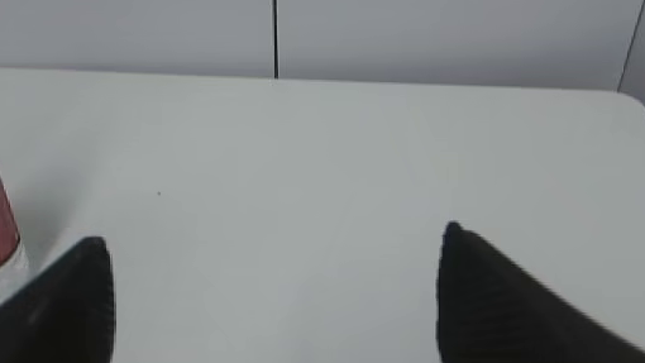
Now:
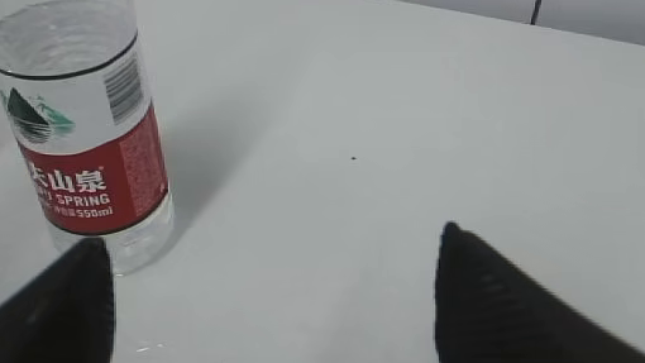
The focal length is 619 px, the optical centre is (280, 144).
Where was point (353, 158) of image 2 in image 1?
[160, 192]
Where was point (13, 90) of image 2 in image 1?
out of view
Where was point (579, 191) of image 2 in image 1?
[313, 182]
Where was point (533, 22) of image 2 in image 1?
[276, 76]
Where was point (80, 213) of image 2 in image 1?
out of view
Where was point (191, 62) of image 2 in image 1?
[15, 148]
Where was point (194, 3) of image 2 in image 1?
[7, 100]
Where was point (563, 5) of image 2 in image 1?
[293, 61]
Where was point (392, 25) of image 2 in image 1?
[176, 94]
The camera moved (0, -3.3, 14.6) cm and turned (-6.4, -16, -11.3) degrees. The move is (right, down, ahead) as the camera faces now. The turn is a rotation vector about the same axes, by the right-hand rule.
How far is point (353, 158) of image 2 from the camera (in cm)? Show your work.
Same point in image 1: (160, 192)
Lens distortion: small
With the camera's turn undone = (160, 192) rotated by (6.4, 16, 11.3) degrees = (333, 115)
Disparity in y = 115 - 158 = -43 px
Pixels from centre = 115 - 144 = -29 px
Depth = (focal length × move down - pixels from centre × move ahead) / disparity = (619 × (-3.3) - (-29) × 14.6) / (-43) = (-2042.7 - (-423.4)) / (-43) = -1619.3 / (-43) = 37.7 cm
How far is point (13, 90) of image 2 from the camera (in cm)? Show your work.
Same point in image 1: out of view, so can't triangulate
Estimated depth ≈ 24.4 cm
